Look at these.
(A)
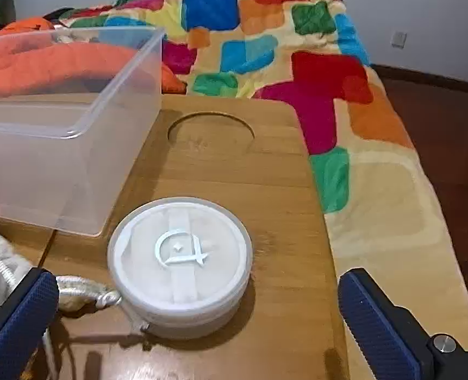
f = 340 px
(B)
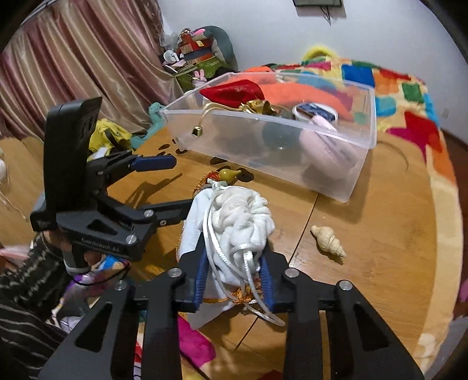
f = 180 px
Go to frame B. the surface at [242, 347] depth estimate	99 millimeters
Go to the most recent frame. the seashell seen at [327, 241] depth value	125 millimeters
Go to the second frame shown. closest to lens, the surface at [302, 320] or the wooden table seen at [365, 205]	the surface at [302, 320]
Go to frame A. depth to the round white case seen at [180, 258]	141 millimeters
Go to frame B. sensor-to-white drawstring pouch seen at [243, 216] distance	101 millimeters
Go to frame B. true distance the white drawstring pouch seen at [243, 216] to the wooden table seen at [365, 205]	137 millimeters
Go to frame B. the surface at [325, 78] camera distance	189 millimeters
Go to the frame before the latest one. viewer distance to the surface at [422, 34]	1582 millimeters
